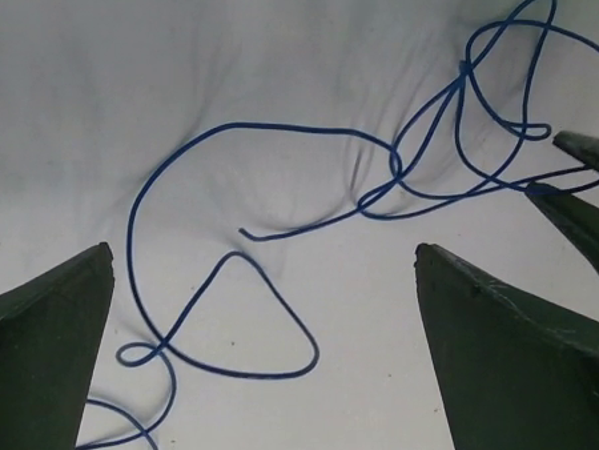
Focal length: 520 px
Depth ordering question: pixel (333, 358) in front of pixel (68, 133) relative to the camera? Write 1 for yes and 0 for no.
Answer:
0
How far away from the viewer does pixel (594, 350) sit in m? Number only.
Answer:
0.078
Say whether pixel (497, 169) is located less than 0.1 m from the camera that shot this. Write 1 for yes and 0 for no.
Answer:
0
how much farther is pixel (388, 320) compared to pixel (429, 168)
(in m) Number only.
Answer:
0.037
What's the range from the camera to pixel (195, 71) in m? Number only.
Answer:
0.162
